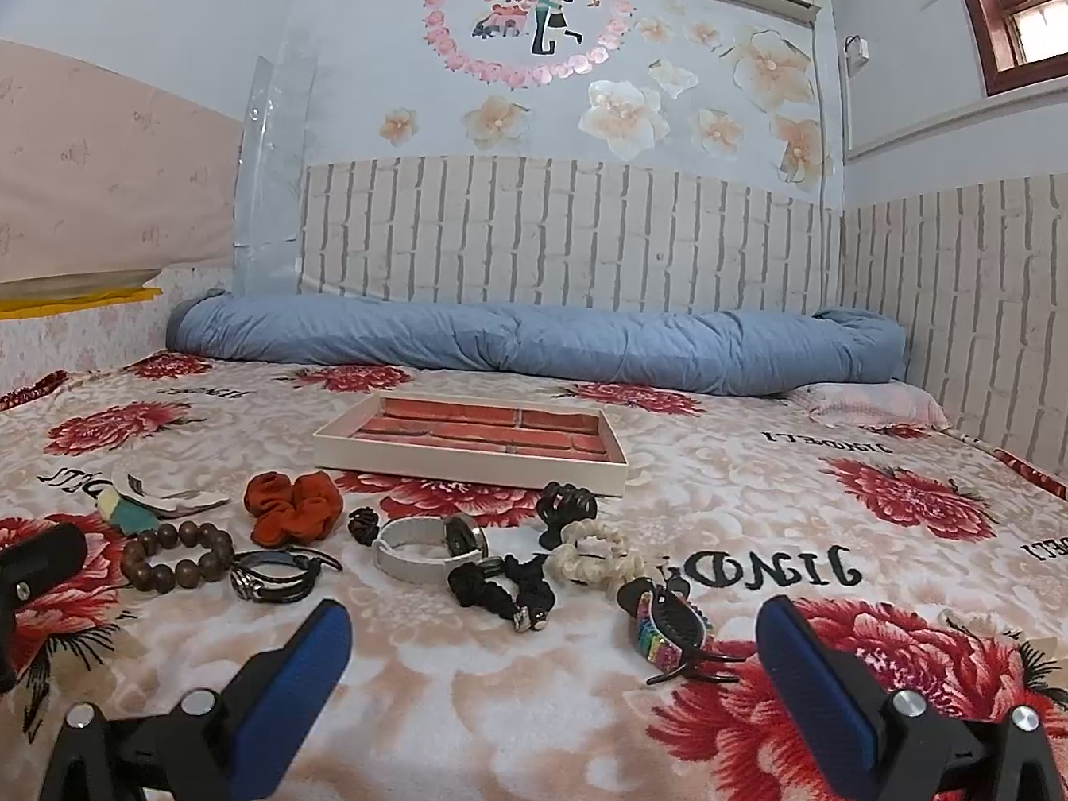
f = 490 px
**Measuring sideways from the orange scrunchie at (296, 512), which edge of the frame, right or left, could a ruler reach only in the longest distance?**
Right

**After turning this image a quarter turn clockwise, is the cream scrunchie at (609, 570) below or above the orange scrunchie at (296, 512)?**
Below

